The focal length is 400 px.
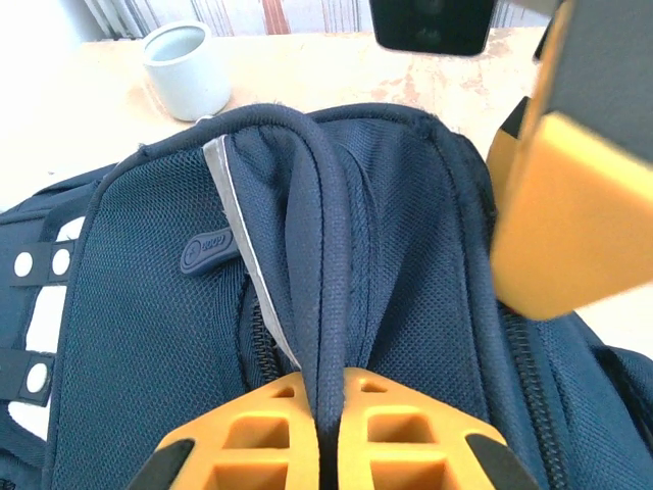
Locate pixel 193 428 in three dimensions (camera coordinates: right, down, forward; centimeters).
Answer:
(-2.2, 3.1, 6.7)

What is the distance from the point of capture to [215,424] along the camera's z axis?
68 millimetres

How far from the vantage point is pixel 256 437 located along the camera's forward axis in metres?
0.073

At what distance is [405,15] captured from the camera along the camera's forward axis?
0.128 metres

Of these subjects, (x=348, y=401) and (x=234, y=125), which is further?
(x=234, y=125)

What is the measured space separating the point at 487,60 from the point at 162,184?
41.1 centimetres

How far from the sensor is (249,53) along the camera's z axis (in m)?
0.496

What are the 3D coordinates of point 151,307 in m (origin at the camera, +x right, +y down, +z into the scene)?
(-0.058, 0.021, 0.134)

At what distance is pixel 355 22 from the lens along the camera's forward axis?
21.49 inches

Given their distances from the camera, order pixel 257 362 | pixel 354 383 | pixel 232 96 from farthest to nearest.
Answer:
1. pixel 232 96
2. pixel 257 362
3. pixel 354 383

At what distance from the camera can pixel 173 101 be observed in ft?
1.356

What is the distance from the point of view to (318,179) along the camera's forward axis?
3.56 inches

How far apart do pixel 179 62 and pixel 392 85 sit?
215 mm

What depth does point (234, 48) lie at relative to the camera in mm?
509

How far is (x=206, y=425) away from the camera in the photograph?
0.067 meters

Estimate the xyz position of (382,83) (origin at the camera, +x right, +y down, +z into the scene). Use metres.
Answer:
(0.064, -0.174, 0.428)

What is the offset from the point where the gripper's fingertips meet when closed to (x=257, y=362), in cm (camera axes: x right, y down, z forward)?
(-2.1, 0.0, 2.4)

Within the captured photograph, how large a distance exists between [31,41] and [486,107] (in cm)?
58.4

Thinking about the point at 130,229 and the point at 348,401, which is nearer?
the point at 348,401

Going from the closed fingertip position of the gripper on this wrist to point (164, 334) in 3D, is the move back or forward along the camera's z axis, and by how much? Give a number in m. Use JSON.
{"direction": "forward", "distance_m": 0.037}

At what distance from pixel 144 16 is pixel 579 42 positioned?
68.7 cm

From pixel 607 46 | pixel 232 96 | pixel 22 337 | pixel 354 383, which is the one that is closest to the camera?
pixel 607 46

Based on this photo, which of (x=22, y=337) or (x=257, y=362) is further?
(x=22, y=337)

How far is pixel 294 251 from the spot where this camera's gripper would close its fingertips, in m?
0.034

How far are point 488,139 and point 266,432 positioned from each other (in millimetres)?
357

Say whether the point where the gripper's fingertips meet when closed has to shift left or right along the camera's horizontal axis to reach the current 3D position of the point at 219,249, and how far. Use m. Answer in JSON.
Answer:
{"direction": "left", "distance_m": 0.035}

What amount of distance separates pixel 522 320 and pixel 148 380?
0.374 feet
